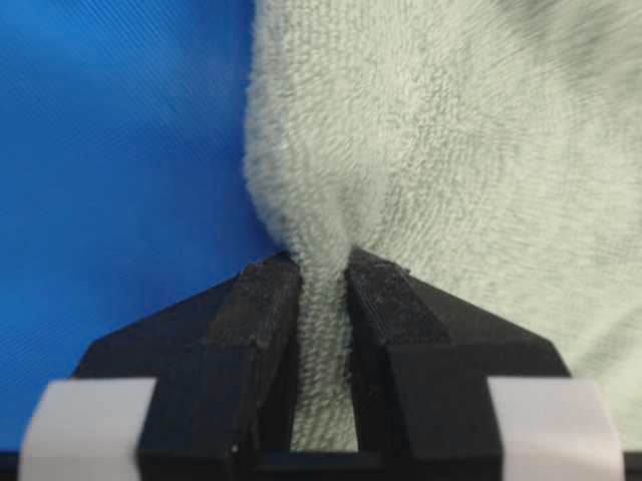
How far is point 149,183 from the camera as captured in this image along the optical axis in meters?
0.163

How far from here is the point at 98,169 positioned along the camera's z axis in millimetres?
162

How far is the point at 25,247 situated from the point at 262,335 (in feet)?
0.315

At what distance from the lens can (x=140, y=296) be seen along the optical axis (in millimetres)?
169

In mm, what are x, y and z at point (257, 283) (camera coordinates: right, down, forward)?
(-10, 9, 124)

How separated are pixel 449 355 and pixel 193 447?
39 millimetres

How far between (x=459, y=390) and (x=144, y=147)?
0.108 metres

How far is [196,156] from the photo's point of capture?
0.160 metres

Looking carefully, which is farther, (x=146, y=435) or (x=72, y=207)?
(x=72, y=207)

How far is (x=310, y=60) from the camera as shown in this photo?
136 mm

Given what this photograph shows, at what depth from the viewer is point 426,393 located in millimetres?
80

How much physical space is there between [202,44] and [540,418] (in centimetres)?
11.4

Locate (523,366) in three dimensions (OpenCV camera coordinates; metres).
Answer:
(0.029, 0.018, 0.086)

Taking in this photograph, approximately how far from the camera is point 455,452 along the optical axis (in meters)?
0.071

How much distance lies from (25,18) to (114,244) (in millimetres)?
58

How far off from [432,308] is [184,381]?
0.150 ft

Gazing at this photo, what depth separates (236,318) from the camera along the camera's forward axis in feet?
0.340

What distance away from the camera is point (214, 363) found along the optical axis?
0.290 ft

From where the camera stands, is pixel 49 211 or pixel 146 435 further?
pixel 49 211

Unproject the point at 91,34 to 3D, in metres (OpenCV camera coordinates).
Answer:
(-0.052, -0.048, 0.150)
